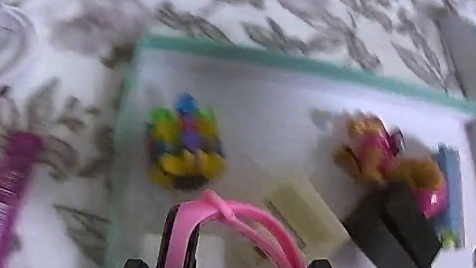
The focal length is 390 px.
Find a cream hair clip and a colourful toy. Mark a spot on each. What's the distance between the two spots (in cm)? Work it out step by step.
Cream hair clip: pixel (306, 219), depth ≈ 20.1 cm
Colourful toy: pixel (185, 140), depth ≈ 18.7 cm
Gap in the image plane ≈ 7.4 cm
Depth gap = 20.1 − 18.7 = 1.4 cm
Distance = √(gap in the image plane² + depth gap²) = √(7.4² + 1.4²) = 7.5 cm
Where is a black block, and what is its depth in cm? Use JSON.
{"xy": [392, 235], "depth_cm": 20.0}
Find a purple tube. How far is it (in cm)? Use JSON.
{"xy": [6, 203], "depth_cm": 18.2}
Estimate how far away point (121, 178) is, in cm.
19.1
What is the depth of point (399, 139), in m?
0.232
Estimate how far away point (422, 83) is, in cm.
30.3
